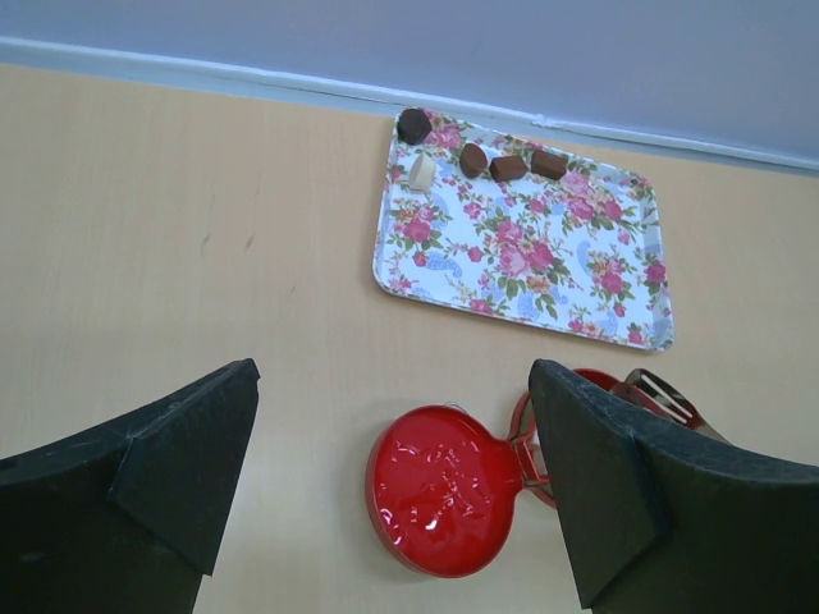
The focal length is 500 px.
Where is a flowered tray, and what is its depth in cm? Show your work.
Pixel: (538, 262)
Opposite edges: (382, 197), (665, 259)
Size in the image = √((665 - 382)² + (259 - 197)²) = 290 px
True size ≈ 29.3 cm
Distance from the camera = focal length × true size / size in the image = 500 × 29.3 / 290 = 50.5 cm
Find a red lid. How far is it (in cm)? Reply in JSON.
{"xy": [442, 489], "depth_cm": 34.2}
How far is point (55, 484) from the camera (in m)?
0.065
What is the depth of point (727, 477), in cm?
6.2
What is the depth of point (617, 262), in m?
0.504
